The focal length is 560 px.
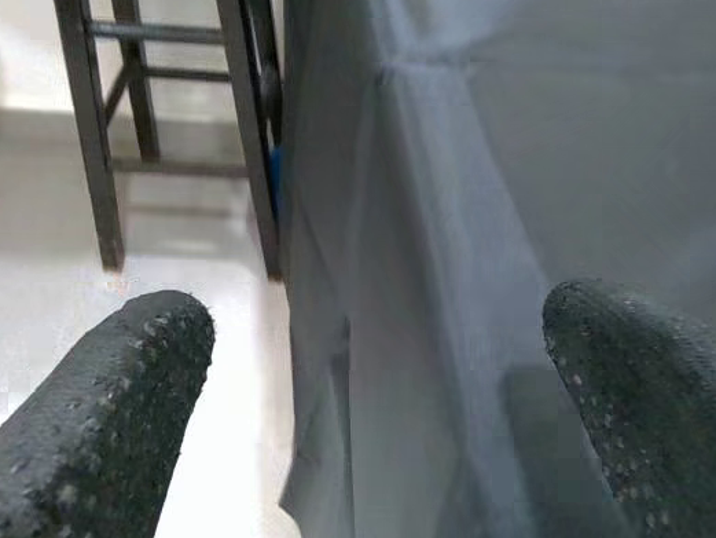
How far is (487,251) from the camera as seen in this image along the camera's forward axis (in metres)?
0.16

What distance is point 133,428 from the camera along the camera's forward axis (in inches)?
2.74

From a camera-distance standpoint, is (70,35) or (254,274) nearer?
(70,35)

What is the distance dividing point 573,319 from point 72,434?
0.249ft

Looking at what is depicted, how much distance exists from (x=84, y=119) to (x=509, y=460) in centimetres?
74.7

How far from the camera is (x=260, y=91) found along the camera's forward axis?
720 millimetres

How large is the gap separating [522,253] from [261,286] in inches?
31.58

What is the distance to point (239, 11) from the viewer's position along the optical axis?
0.62 meters

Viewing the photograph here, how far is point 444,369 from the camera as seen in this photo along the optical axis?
14.3 centimetres

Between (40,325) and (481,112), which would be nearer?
(481,112)

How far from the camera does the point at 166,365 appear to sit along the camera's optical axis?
0.268 feet

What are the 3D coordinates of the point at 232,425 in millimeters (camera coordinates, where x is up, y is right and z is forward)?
(-224, -178, 799)

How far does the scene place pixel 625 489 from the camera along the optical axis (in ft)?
0.27

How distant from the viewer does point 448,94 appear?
0.19 metres

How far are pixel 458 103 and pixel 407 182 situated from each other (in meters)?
0.03

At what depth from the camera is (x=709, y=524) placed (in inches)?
2.59

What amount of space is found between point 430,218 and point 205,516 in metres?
0.69

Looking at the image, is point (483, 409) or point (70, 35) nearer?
point (483, 409)

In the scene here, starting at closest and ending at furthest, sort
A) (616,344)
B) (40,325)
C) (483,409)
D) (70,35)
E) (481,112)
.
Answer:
(616,344), (483,409), (481,112), (70,35), (40,325)

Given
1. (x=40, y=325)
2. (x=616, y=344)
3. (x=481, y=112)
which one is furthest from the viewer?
(x=40, y=325)

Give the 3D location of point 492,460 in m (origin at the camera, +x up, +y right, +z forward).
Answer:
(-0.042, 0.030, 0.125)

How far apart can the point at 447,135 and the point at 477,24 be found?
0.06m

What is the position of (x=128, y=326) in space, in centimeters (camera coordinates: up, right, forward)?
(-0.8, -3.4, 8.1)
